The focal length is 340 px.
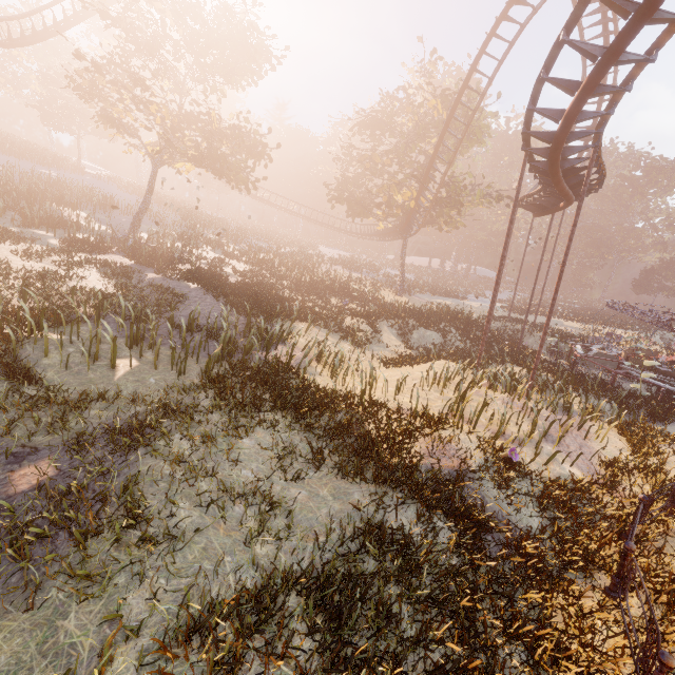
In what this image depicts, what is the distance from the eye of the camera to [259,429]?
7770 mm

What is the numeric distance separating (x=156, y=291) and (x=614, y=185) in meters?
80.3

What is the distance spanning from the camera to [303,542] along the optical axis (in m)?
5.39

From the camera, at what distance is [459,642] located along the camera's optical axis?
459cm

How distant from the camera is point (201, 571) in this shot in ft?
14.2

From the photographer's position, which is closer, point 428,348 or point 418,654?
point 418,654

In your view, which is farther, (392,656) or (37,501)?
(37,501)

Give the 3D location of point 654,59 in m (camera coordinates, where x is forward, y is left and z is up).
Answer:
(8.11, -7.62, 6.68)

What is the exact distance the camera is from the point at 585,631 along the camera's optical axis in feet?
18.3

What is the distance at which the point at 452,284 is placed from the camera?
207 ft

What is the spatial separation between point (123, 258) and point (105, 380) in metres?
14.4

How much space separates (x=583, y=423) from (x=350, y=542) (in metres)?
10.6

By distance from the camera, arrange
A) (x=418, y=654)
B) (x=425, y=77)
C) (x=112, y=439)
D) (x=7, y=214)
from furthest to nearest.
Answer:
(x=425, y=77) > (x=7, y=214) > (x=112, y=439) > (x=418, y=654)

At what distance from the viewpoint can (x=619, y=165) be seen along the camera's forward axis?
246 feet

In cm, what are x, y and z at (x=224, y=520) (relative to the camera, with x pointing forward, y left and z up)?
(523, 176, -283)

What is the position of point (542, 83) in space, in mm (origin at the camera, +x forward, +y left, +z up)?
(9766, -5936, 7339)

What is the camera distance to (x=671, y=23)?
7.71m

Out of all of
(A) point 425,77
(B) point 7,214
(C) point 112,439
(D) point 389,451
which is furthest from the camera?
(A) point 425,77

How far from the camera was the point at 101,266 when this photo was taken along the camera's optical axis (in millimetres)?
16625

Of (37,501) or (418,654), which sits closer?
(418,654)

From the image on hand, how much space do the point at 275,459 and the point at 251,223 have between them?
182 feet

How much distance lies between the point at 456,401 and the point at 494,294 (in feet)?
17.7

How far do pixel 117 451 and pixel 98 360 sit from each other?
406 cm
